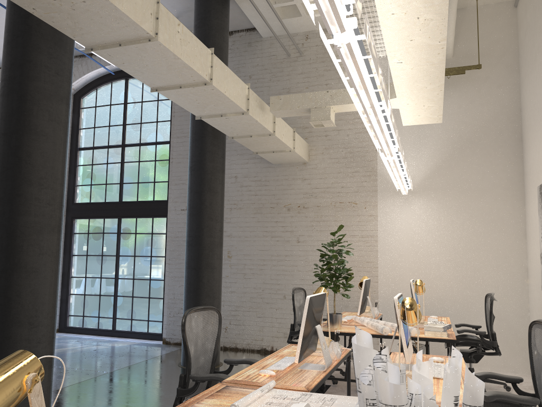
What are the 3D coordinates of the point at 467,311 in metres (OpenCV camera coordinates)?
(2.73, 1.39, 6.51)

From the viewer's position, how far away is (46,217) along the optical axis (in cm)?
362

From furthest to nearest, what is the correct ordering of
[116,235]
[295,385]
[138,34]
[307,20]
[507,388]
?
1. [116,235]
2. [307,20]
3. [507,388]
4. [138,34]
5. [295,385]

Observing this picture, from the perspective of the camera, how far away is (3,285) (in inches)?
136

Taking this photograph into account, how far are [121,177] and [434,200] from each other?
570 cm

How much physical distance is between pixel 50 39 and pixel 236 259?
470 cm

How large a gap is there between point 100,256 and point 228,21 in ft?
16.3

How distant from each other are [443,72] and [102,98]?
7250 millimetres

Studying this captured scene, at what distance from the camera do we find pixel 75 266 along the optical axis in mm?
9164

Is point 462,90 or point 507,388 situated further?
point 462,90

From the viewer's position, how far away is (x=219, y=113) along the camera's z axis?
5.07m

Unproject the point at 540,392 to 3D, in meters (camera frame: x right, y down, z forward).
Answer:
(1.73, 1.16, 3.01)

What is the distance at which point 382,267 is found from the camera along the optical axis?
22.8 ft

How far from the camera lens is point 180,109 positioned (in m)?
8.39

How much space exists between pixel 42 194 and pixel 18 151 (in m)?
0.37

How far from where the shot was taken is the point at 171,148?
8.37 m

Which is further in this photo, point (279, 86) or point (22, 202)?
point (279, 86)

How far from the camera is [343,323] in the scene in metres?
5.26

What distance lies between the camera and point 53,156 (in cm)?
369

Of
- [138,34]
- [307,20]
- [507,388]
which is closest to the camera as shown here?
[138,34]

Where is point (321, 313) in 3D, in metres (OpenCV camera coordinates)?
(0.34, 0.70, 3.20)

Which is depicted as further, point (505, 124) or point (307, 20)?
point (307, 20)

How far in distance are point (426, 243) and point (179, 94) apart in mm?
4174
